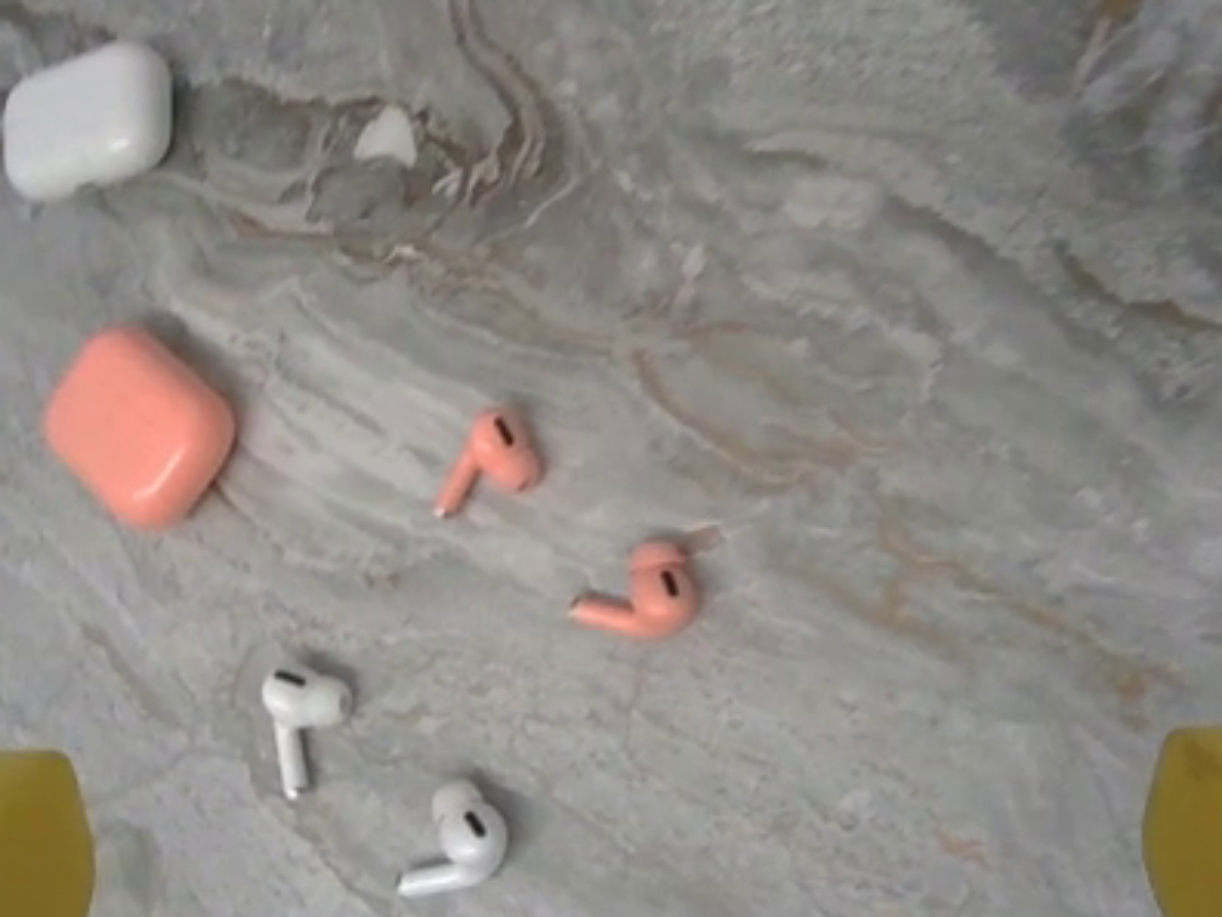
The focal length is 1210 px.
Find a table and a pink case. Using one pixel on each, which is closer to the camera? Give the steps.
Table: at (1093, 217), depth: about 27.6 cm
Pink case: at (140, 424), depth: about 33.5 cm
Compare the depths: 27.6 < 33.5
Closer: table
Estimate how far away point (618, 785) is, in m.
0.283
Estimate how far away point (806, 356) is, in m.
0.292
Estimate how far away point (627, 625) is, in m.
0.285
